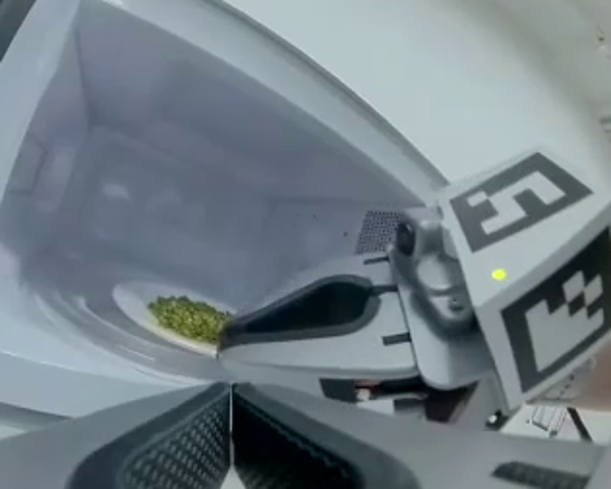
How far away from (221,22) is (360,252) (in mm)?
227

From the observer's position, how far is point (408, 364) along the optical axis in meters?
0.11

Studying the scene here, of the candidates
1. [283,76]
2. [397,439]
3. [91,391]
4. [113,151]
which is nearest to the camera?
[397,439]

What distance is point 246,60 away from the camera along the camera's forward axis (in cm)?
13.8

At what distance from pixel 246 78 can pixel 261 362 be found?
0.15 m

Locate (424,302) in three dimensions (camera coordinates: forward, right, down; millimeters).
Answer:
(132, 54, 25)

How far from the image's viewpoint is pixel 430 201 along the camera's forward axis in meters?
0.26

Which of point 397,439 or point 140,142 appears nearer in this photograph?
point 397,439

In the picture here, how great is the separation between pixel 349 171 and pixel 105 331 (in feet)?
0.70

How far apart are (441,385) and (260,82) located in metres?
0.16

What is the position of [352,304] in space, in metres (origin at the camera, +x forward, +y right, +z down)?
(0.171, 0.028, 0.034)

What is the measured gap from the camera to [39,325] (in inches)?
4.85

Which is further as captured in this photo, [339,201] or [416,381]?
[339,201]

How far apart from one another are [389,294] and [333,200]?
18.9 centimetres

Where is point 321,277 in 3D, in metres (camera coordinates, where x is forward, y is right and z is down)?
(0.181, 0.010, 0.020)

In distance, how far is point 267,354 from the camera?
0.446ft

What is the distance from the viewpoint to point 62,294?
0.17 metres

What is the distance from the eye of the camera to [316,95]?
16.8cm

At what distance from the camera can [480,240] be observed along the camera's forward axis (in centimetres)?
11.4

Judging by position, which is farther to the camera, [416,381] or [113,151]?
[113,151]

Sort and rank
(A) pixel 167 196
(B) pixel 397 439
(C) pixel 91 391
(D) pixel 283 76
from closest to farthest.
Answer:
1. (B) pixel 397 439
2. (C) pixel 91 391
3. (D) pixel 283 76
4. (A) pixel 167 196

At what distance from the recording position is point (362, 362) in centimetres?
12.0

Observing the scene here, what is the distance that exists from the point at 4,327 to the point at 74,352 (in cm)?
4.1
